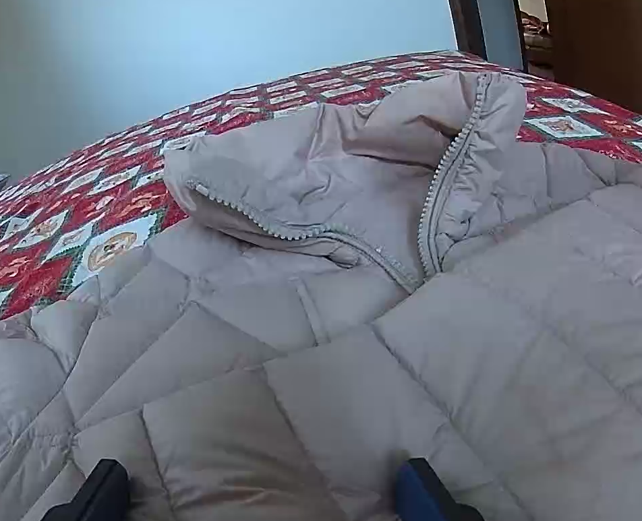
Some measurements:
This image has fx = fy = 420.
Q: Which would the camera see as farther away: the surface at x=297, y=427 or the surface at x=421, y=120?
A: surface at x=421, y=120
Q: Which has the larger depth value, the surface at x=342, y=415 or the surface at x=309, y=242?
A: surface at x=309, y=242
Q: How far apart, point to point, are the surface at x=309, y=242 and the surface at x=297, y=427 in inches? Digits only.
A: 4.4
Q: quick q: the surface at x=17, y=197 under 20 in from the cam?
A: No
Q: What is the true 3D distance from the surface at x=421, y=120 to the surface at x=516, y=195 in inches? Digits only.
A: 3.4
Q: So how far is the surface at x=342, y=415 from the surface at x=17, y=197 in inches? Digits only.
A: 43.3
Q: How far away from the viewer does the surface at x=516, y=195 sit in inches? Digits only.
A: 9.6
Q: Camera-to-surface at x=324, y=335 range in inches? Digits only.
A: 6.8
